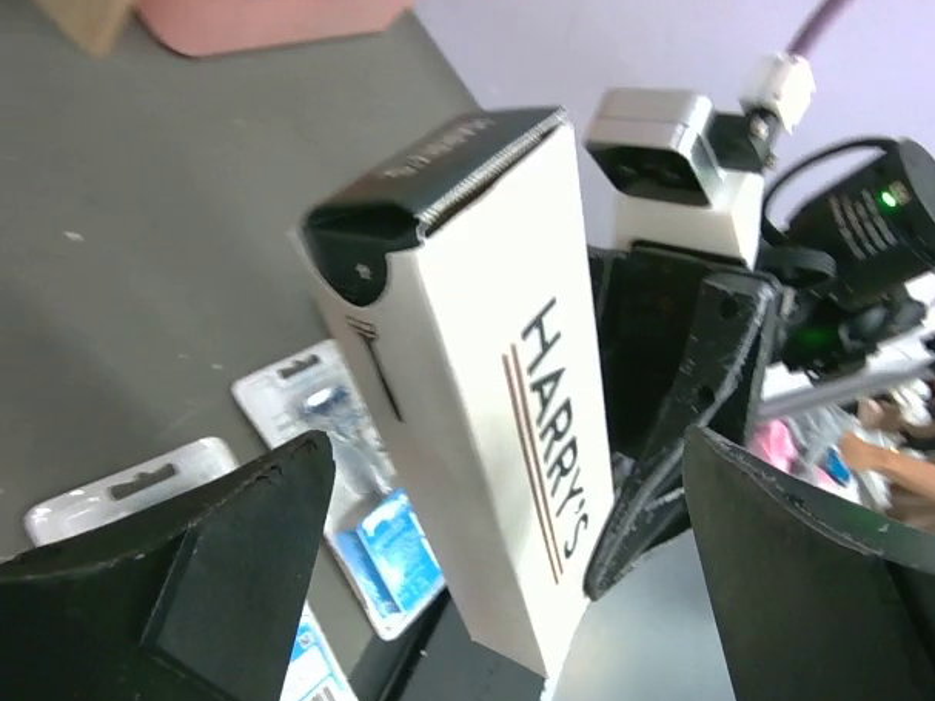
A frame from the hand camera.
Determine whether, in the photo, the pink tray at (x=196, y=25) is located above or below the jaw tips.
above
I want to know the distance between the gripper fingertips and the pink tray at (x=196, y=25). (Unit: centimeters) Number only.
43.1
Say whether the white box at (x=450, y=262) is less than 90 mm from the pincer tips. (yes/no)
yes
